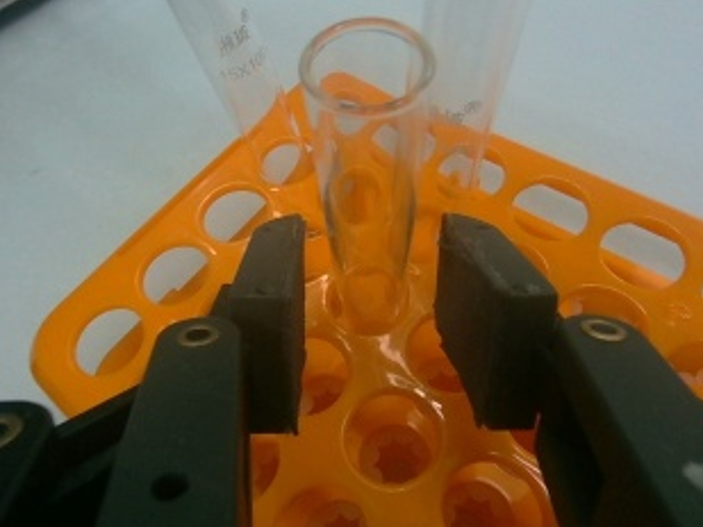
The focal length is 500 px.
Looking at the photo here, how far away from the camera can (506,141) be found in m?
0.14

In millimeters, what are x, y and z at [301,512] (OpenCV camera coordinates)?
(-10, 48, 95)

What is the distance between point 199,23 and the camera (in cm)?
9.6

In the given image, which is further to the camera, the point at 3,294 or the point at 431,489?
the point at 3,294

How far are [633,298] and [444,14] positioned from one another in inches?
2.95

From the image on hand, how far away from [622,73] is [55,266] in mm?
248

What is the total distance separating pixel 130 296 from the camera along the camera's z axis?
122 millimetres

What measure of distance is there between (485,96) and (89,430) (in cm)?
7.9

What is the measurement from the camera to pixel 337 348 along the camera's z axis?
0.11 m

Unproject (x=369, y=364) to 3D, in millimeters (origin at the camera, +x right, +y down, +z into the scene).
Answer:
(4, 22, 107)

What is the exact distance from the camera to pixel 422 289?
0.11 meters

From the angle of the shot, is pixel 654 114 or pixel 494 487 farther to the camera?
pixel 654 114

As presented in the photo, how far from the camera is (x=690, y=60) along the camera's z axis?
214 mm

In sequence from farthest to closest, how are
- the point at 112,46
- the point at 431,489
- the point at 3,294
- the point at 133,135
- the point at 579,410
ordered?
the point at 112,46 > the point at 133,135 > the point at 3,294 > the point at 431,489 > the point at 579,410

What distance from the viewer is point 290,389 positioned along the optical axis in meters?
0.07

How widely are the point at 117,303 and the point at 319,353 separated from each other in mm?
55

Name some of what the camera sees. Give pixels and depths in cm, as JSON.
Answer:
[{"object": "orange tube rack", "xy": [651, 296], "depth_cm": 10.9}]

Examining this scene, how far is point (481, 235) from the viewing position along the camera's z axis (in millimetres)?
87
